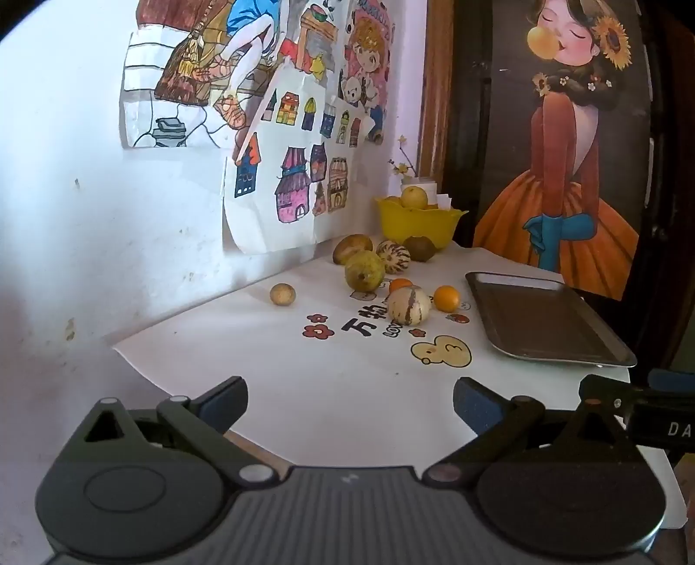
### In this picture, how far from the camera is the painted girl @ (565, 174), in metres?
Looks like 0.782 m.

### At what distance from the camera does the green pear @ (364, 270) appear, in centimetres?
That's 39.9 cm.

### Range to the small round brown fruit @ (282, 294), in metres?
It's 0.354 m away.

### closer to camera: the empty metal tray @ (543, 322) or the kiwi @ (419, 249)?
Pretty sure it's the empty metal tray.

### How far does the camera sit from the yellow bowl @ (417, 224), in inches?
That's 25.3 in.

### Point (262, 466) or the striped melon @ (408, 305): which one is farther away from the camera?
The striped melon @ (408, 305), it's more distant.

